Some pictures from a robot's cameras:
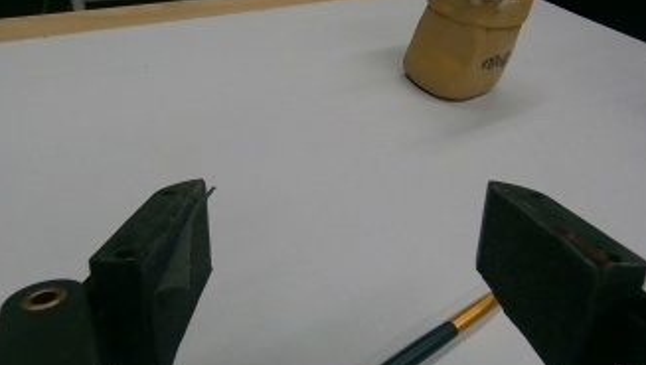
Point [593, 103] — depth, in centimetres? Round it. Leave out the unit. 38
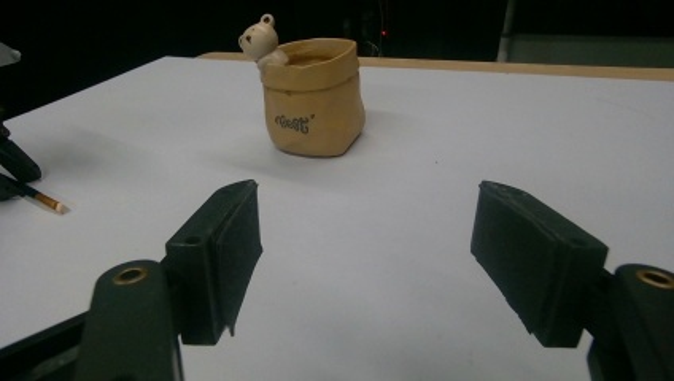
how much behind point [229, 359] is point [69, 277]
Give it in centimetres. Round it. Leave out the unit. 6
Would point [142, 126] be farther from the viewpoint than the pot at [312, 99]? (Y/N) Y
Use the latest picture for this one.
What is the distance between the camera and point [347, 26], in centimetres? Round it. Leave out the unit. 167
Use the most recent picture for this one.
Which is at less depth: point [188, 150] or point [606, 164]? point [606, 164]
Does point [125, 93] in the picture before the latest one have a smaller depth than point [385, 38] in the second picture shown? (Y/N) Y
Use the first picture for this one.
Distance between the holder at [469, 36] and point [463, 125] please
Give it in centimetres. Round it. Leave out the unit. 6
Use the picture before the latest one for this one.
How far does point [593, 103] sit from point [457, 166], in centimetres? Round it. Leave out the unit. 19
